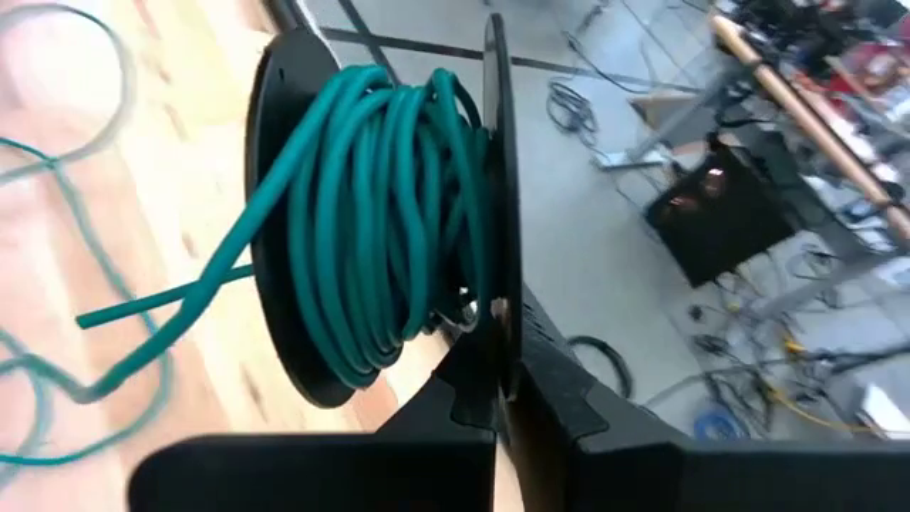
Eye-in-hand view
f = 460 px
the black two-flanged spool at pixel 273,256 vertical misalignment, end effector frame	2.7 centimetres up
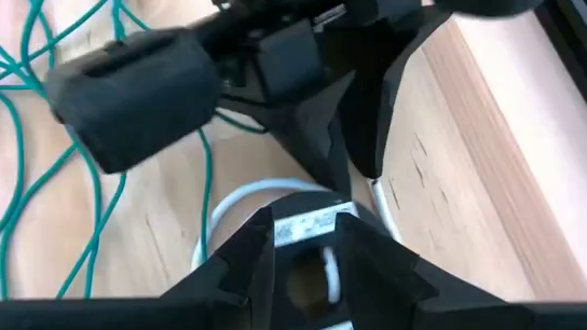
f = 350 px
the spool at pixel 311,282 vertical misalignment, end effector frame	3.1 centimetres down
